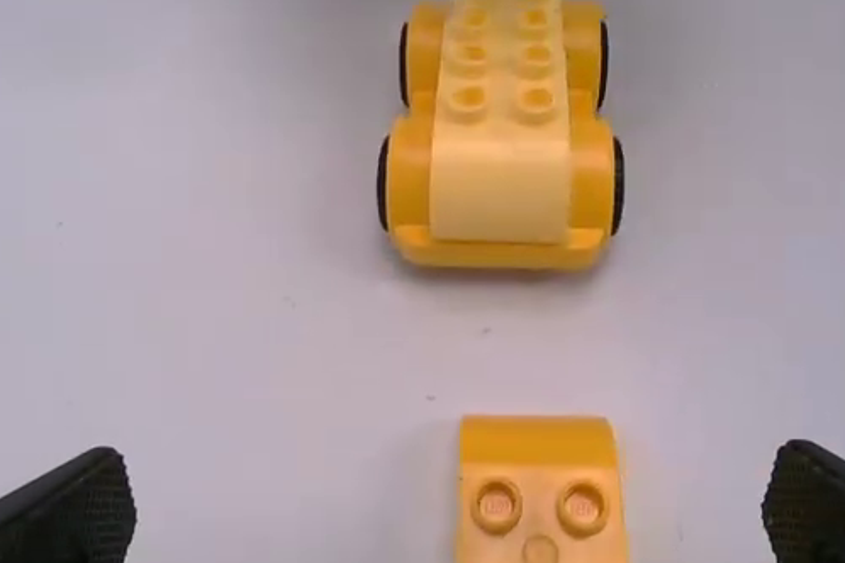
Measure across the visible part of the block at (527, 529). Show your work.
Actual size: about 3.1 cm
Edges: (457, 529), (625, 529)
Size in pixels = 625 - 457 = 168 px
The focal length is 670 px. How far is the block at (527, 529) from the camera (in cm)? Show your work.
Depth = focal length * actual size / size in pixels = 670 * 3.1 / 168 = 12.4 cm
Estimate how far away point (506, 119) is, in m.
0.153
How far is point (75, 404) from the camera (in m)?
0.162
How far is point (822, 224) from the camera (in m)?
0.180
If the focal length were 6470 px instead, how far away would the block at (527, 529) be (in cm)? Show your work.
Depth = focal length * actual size / size in pixels = 6470 * 3.1 / 168 = 119.4 cm
